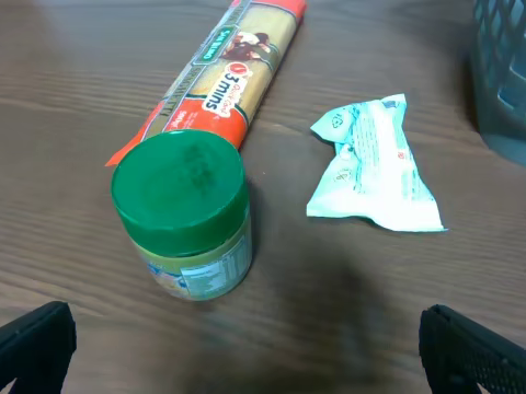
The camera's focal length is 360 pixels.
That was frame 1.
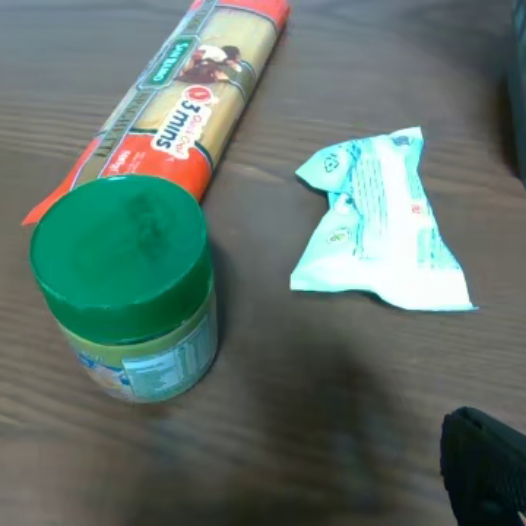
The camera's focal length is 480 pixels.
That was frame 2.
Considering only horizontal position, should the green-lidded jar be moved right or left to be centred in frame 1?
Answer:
right
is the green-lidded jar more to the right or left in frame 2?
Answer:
left
